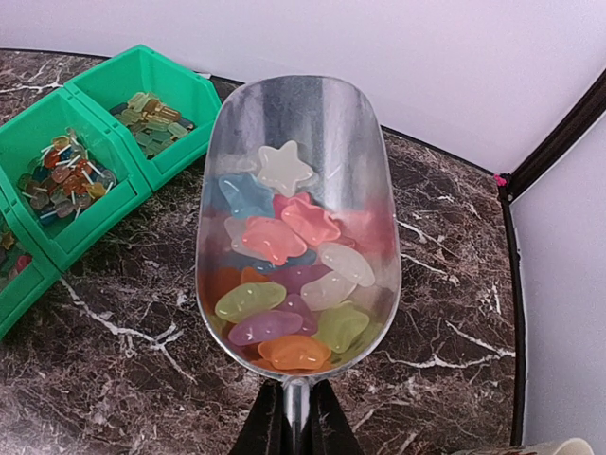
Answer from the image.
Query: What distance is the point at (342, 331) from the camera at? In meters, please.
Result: about 0.092 m
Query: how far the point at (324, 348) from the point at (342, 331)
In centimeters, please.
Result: about 0.8 cm
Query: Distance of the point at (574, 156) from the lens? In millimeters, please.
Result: about 370 mm
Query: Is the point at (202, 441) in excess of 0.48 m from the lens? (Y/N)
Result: N
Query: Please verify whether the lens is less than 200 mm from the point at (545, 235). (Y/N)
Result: N
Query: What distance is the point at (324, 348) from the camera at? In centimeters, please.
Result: about 8.7 cm
